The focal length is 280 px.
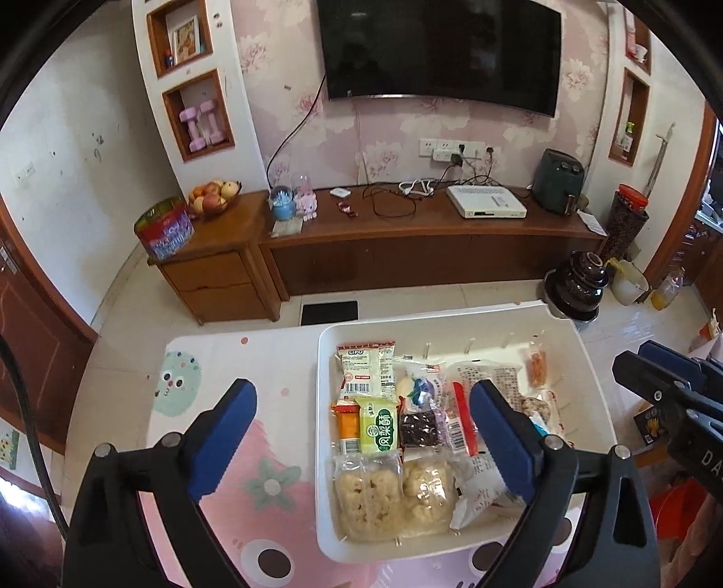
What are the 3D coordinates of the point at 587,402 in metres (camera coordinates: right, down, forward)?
(0.273, 0.115, 0.234)

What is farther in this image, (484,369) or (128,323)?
(128,323)

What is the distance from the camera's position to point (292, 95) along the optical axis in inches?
36.23

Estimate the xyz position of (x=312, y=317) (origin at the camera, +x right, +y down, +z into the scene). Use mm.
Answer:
(-218, 48, 1283)

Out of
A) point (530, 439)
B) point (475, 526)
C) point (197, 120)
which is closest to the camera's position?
point (530, 439)

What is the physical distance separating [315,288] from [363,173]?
61.9 centimetres

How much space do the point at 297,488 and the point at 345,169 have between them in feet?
4.300

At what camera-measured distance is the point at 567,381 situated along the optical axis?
27.7cm

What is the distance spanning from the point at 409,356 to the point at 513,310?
0.483 ft

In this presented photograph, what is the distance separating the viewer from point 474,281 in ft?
4.328

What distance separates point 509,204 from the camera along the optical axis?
107.5 centimetres

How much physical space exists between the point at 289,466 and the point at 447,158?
1.371 m

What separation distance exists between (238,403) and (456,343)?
30.6cm

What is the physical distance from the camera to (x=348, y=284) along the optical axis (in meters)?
1.313

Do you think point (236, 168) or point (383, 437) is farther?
point (236, 168)

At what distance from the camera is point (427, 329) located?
32.1 cm

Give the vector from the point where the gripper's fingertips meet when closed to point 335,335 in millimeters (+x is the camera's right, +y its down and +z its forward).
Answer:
(-27, -2, 184)

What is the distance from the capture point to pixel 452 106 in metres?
0.971

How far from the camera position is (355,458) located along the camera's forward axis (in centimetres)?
24.4

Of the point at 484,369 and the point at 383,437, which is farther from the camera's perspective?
the point at 484,369

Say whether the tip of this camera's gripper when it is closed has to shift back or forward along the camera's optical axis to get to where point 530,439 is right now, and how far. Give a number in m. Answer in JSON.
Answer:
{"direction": "back", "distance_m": 0.063}

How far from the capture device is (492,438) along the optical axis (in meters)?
0.086

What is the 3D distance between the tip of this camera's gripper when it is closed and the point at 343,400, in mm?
182

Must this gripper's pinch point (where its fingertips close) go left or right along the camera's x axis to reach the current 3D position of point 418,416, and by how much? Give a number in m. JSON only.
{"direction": "right", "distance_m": 0.062}

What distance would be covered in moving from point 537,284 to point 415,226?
2.688 feet

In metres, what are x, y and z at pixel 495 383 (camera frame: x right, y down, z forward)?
(0.158, 0.089, 0.287)

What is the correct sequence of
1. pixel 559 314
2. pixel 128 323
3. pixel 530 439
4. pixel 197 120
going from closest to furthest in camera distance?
pixel 530 439 → pixel 197 120 → pixel 559 314 → pixel 128 323
